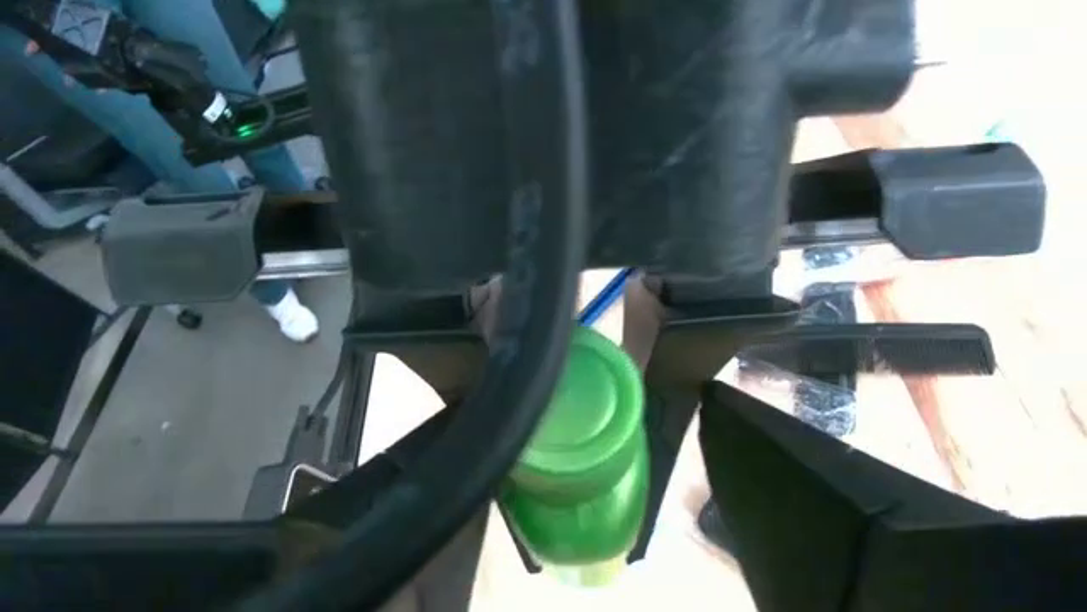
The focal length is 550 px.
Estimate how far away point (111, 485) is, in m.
1.52
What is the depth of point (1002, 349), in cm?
28.0
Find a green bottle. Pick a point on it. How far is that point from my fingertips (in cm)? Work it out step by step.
Where the fingertips would meet: at (606, 399), depth ~ 10.9 cm
Green bottle: at (574, 492), depth ~ 8.5 cm
Ahead = object depth - fingertip depth = 8.5 - 10.9 = -2.4 cm
Right of the fingertips ~ -0.7 cm
Down from the fingertips ~ 1.0 cm
Straight-line distance = sqrt(ahead**2 + right**2 + down**2) = sqrt((-2.4)**2 + (-0.7)**2 + 1.0**2) = 2.7 cm
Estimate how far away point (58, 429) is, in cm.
168.0
